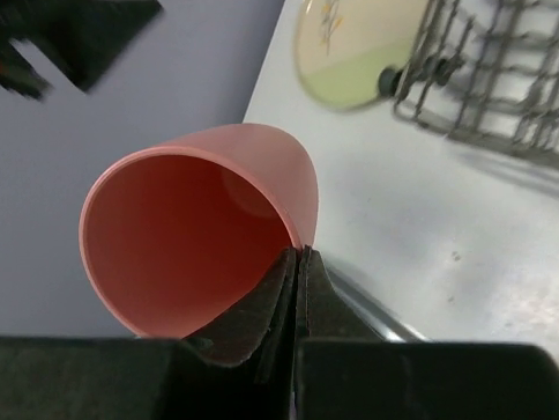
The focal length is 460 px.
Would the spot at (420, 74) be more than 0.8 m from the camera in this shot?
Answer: no
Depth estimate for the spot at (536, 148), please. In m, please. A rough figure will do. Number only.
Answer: 0.36
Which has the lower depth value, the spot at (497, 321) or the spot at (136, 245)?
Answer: spot at (136, 245)
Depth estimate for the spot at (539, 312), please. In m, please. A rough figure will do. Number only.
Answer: 0.35
